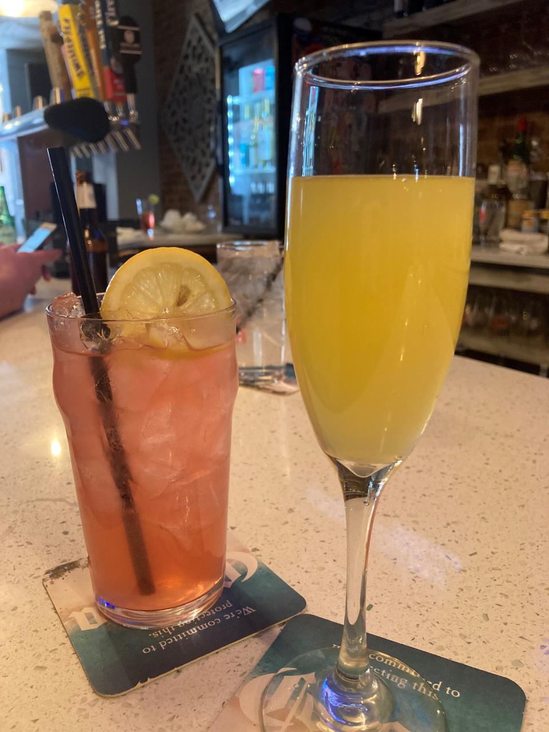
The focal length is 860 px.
The scene depth at the lemon wheel garnish is 0.37 metres.
Measured point to point, the black straw at (102, 370) and the paper coaster at (170, 643) are 0.12 metres apart.
Looking through the camera, the paper coaster at (170, 643) is about 0.36 metres away.
A straight line from the lemon wheel garnish at (164, 286) to the small glass cup at (148, 454) would be 0.07 metres long.
Pixel (179, 581) and pixel (122, 529) sit about 0.03 metres from each other.
The scene depth at the black straw is 0.35 metres.
